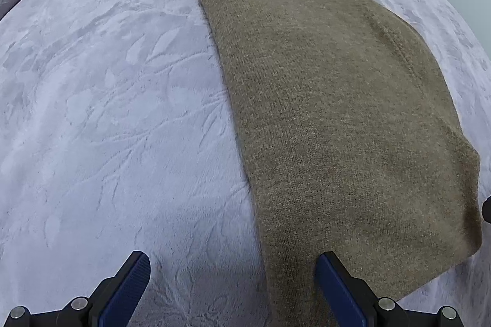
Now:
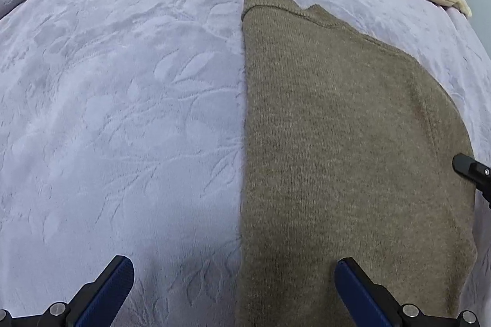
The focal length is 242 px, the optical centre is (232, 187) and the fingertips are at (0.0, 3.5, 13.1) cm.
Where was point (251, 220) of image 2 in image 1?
[252, 153]
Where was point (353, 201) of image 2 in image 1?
[344, 111]
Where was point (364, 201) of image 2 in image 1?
[356, 111]
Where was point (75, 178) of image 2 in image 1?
[68, 173]
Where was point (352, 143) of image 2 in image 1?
[327, 63]
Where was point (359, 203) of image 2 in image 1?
[352, 113]
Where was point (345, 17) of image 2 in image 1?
out of view
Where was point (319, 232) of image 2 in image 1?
[321, 141]
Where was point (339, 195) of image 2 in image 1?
[330, 107]
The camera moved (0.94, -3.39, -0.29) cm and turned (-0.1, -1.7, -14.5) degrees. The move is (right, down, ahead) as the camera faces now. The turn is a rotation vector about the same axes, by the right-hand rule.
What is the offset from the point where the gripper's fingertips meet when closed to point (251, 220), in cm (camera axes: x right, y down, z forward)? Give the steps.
In image 1: (252, 153)
Lens distortion: small
With the camera's turn undone = (252, 153) rotated by (0.1, 1.7, 14.5) degrees = (267, 159)
Shift in y = 159 − 220 = -61 px
Pixels from centre = 159 − 187 = -28 px
Depth = (focal length × move down − pixels from centre × move ahead) ÷ shift = (242 × (-3.39) − (-28) × (-0.29)) ÷ (-61) = (-820.38 − 8.12) ÷ (-61) = -828.5 ÷ (-61) = 13.6 cm
Right of the camera = (x − centre x) × depth ÷ focal length = (251 − 232) × 13.6 ÷ 242 = 1.1 cm
Down from the camera = (y − centre y) × depth ÷ focal length = (220 − 187) × 13.6 ÷ 242 = 1.9 cm
From the fingertips = (right, down, depth) − fingertips = (1.1, 1.9, 13.6) − (0.0, 3.5, 13.1) = (1.1, -1.6, 0.5) cm
Between the fingers? maybe
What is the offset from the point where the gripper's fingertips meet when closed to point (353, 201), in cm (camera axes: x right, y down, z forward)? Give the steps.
In image 1: (344, 111)
Lens distortion: too large to triangulate
Depth ≈ 14.3 cm
Right of the camera ≈ 7.8 cm
Down from the camera ≈ 0.9 cm
From the fingertips = (right, down, depth) − fingertips = (7.8, 0.9, 14.3) − (0.0, 3.5, 13.1) = (7.8, -2.6, 1.2) cm
Between the fingers? no
